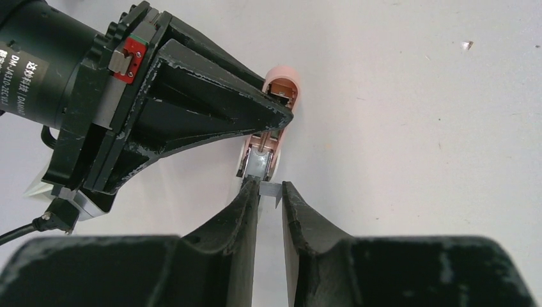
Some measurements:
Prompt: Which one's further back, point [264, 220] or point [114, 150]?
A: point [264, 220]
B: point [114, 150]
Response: A

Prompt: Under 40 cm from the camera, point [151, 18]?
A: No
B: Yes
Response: B

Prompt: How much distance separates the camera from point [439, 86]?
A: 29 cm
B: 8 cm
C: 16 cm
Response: C

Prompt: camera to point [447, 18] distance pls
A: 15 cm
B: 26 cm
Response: A

